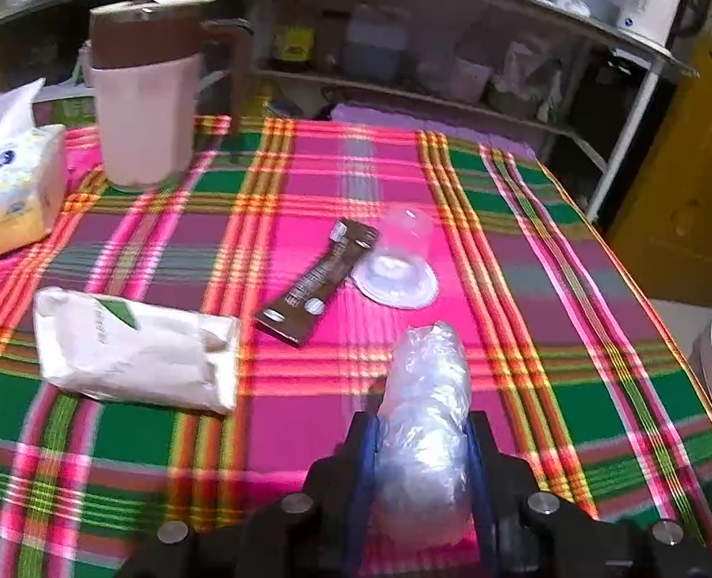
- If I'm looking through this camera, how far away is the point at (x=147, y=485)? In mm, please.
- 129 millimetres
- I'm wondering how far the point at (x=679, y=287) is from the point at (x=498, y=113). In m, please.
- 0.855 metres
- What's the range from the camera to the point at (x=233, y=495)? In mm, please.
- 132 millimetres
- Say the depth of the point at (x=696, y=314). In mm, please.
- 1132 millimetres
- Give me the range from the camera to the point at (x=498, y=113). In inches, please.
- 40.2 inches
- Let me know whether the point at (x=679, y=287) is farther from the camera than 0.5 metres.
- Yes
